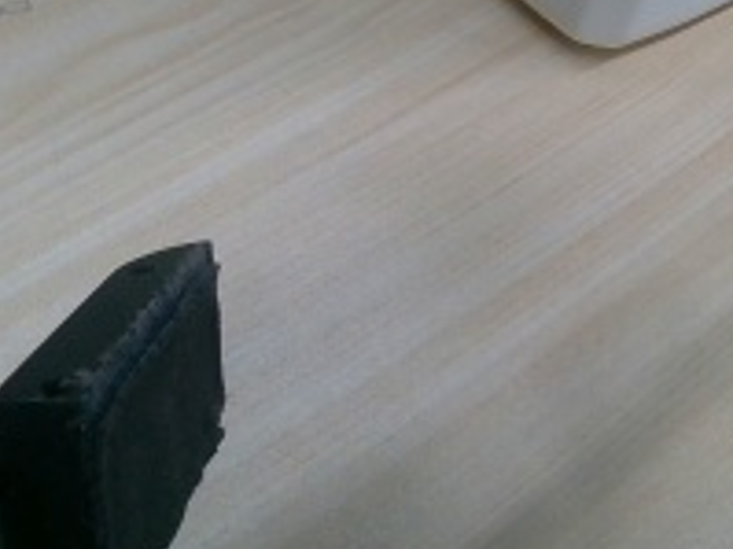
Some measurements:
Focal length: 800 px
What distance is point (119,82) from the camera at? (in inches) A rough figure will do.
7 inches
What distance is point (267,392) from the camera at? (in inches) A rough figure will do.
6 inches
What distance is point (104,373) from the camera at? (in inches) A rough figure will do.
3 inches
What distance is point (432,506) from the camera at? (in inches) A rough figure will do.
5 inches
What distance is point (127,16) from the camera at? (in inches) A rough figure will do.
7 inches
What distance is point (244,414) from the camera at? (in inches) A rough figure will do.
5 inches
